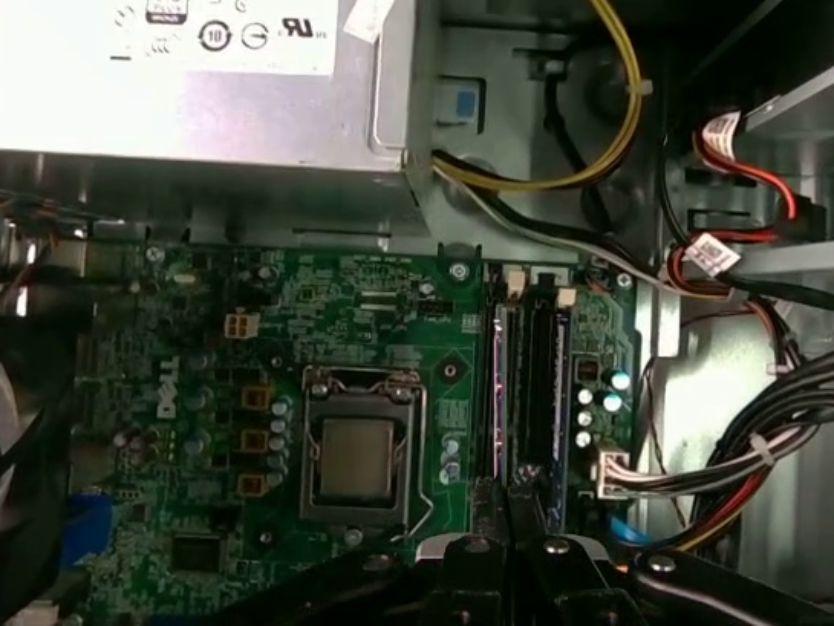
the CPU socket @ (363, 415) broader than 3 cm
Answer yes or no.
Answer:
yes
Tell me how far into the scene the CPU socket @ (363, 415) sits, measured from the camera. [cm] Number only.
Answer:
25.9
